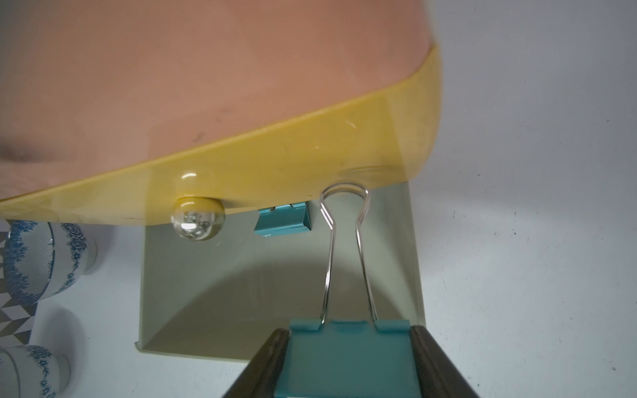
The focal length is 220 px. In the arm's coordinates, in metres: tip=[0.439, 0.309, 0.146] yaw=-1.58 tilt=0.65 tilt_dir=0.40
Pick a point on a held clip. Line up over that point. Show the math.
Held clip: pixel (349, 358)
Spot straight below the gripper: (337, 333)
Offset right in the picture ≈ 0.009 m
Offset up in the picture ≈ 0.000 m
Picture right, in the arm's axes = (cos(yaw), sin(yaw)) = (cos(-1.58), sin(-1.58)) = (-0.009, -1.000)
Picture up, in the arm's axes = (-sin(yaw), cos(yaw)) = (1.000, -0.009)
Move = offset right × picture right + offset up × picture up = 0.009 × (-0.009, -1.000) + 0.000 × (1.000, -0.009) = (0.000, -0.009) m
Goal = tip + move = (0.439, 0.309) + (0.000, -0.009) = (0.439, 0.300) m
Length of the move = √(0.000² + (-0.009)²) = 0.009 m
Lined up to begin with (within 0.02 m)? 0.009 < 0.02, so yes
